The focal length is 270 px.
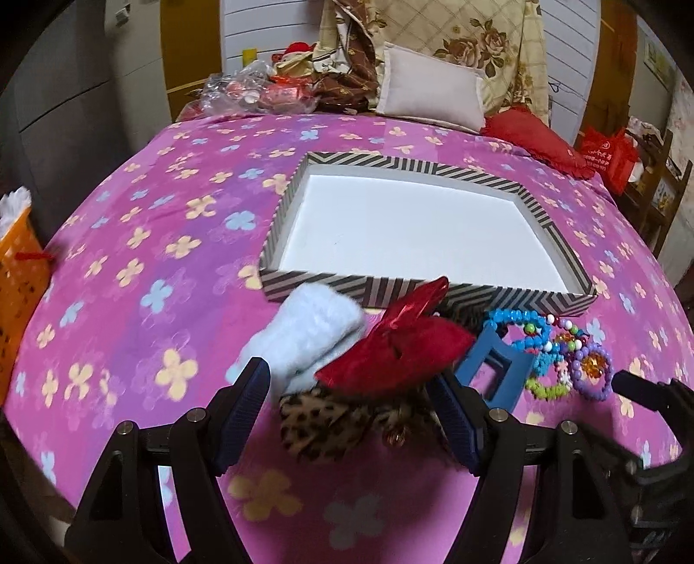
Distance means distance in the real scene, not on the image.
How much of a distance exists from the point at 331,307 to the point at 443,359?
8.5 cm

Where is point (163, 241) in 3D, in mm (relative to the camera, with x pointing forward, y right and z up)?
(259, -219, 59)

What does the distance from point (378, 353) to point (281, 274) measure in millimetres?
99

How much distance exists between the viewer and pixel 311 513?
4.58 inches

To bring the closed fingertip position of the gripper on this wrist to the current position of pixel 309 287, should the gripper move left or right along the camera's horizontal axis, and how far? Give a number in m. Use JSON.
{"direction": "left", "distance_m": 0.025}

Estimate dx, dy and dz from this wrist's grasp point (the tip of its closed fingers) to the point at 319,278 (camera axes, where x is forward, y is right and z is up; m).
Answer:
(0.054, -0.020, 0.044)

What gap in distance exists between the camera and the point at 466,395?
0.277 feet

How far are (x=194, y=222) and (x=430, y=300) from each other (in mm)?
283

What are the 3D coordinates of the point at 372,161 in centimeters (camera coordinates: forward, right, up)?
(33.3, 3.4, 17.8)

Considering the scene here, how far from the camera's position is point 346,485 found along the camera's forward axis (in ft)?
0.426

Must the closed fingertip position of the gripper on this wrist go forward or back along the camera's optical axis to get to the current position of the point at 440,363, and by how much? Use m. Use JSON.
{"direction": "back", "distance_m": 0.037}

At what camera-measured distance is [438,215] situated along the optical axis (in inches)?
11.89

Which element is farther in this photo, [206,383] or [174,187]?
[174,187]

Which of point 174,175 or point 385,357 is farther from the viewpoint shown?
point 174,175

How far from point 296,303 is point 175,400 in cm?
11.8

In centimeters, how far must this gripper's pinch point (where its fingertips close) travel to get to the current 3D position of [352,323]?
3.5

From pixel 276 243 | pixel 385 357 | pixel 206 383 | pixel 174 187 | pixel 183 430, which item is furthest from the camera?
pixel 174 187

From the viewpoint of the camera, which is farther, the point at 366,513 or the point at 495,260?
the point at 495,260

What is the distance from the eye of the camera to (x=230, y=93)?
25.47 inches

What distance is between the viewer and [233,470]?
12.9 centimetres

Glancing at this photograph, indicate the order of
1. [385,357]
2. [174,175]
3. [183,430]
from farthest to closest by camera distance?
[174,175]
[385,357]
[183,430]

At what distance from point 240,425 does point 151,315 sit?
0.186 meters

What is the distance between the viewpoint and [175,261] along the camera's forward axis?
240mm

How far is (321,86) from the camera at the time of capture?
712mm

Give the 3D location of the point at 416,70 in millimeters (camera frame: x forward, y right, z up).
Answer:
(710, 254, 820)

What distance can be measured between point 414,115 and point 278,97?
458 millimetres

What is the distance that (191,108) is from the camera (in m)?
0.659
